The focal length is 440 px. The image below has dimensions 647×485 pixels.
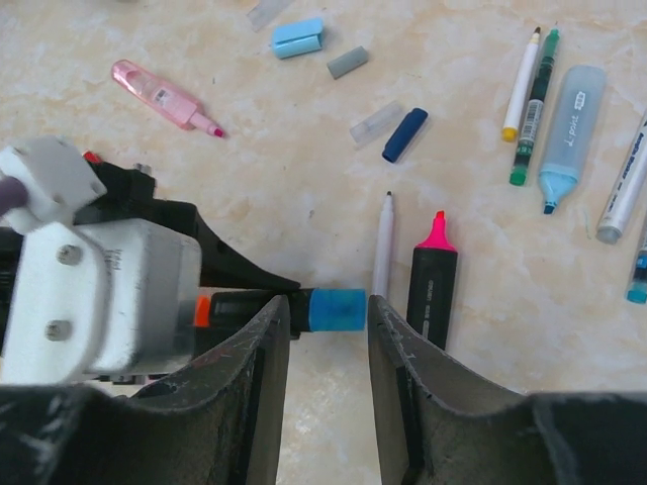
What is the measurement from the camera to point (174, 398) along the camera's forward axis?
0.067m

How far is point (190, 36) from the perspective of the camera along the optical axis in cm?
40.0

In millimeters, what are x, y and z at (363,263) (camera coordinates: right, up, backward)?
(28, -14, -298)

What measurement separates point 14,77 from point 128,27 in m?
0.137

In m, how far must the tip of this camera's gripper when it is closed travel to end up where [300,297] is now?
0.121

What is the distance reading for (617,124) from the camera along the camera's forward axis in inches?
10.72

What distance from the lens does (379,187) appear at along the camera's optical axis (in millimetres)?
309

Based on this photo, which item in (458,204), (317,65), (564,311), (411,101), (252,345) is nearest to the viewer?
(252,345)

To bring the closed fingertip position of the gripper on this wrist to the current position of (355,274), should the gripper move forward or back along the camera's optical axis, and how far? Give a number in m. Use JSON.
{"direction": "forward", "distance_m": 0.148}

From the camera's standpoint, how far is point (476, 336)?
26.4 centimetres

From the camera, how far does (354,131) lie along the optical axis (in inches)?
12.58

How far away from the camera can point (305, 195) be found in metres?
0.324

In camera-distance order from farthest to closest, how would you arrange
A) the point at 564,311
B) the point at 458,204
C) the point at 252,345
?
the point at 458,204 → the point at 564,311 → the point at 252,345

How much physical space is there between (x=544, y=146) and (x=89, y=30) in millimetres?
438

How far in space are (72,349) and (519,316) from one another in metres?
0.236

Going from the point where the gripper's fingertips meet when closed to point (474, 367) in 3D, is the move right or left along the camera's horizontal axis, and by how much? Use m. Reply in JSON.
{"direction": "right", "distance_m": 0.090}

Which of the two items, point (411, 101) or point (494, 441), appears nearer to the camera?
point (494, 441)

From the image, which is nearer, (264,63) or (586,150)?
(586,150)

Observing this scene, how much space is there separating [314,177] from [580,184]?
0.179m

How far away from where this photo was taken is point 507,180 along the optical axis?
0.284 m

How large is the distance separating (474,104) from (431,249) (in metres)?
0.114

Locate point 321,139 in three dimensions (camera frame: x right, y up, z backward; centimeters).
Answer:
(-0.1, 7.8, -33.3)

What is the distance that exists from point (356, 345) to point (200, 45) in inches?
11.68

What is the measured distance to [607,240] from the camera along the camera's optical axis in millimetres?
254

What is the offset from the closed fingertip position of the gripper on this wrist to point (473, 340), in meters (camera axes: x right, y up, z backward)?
(0.090, -0.038, -0.116)

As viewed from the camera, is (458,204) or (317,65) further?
(317,65)

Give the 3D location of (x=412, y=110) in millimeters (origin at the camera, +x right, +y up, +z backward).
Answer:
(63, 93, -306)
